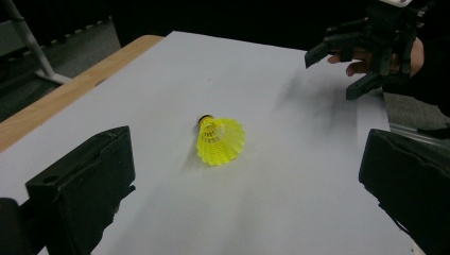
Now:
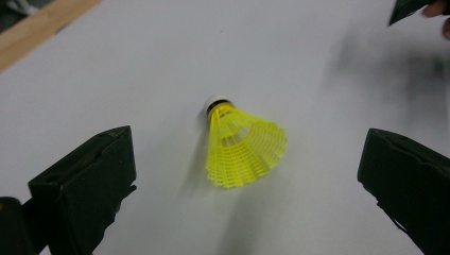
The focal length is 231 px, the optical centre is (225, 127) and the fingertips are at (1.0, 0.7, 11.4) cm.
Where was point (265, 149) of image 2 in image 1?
[233, 141]
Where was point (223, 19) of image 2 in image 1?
[210, 71]
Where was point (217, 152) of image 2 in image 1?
[204, 145]
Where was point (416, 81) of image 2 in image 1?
[338, 103]
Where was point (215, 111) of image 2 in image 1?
[203, 121]
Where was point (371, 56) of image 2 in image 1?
[309, 89]
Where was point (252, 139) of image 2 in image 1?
[226, 137]
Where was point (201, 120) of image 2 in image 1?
[194, 130]
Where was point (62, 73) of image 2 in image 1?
[101, 107]
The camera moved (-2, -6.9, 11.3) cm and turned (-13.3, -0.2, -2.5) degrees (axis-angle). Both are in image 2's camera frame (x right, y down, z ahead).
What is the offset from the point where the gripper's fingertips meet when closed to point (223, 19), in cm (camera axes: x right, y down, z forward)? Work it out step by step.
Match in image 1: (210, 71)
Lens distortion: small, but the shift is too small to rely on once the turn is undone
Depth by eye ≈ 31.4 cm
Right of the camera = (x − centre x) × depth ÷ focal length = (223 − 225) × 31.4 ÷ 231 = -0.3 cm
Down from the camera = (y − centre y) × depth ÷ focal length = (19 − 127) × 31.4 ÷ 231 = -14.7 cm
Offset = (right, down, depth) − fingertips = (-0.3, -14.7, 31.4) − (1.0, 0.7, 11.4) = (-1.3, -15.4, 20.0) cm
Between the fingers? no
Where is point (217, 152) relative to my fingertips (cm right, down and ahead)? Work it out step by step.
Match in image 1: (204, 145)
Lens distortion: small
Without the rotation = (204, 145) rotated by (13.3, 0.2, 2.5) degrees = (205, 90)
Shift in y = 90 − 152 = -62 px
Pixels from centre = 90 − 127 = -37 px
Depth = (focal length × move down − pixels from centre × move ahead) ÷ shift = (231 × (-6.9) − (-37) × 11.3) ÷ (-62) = (-1593.9 − (-418.1)) ÷ (-62) = -1175.8 ÷ (-62) = 19.0 cm
Right of the camera = (x − centre x) × depth ÷ focal length = (217 − 225) × 19.0 ÷ 231 = -0.7 cm
Down from the camera = (y − centre y) × depth ÷ focal length = (152 − 127) × 19.0 ÷ 231 = 2.1 cm
Offset = (right, down, depth) − fingertips = (-0.7, 2.1, 19.0) − (1.0, 0.7, 11.4) = (-1.7, 1.4, 7.6) cm
Between the fingers? no
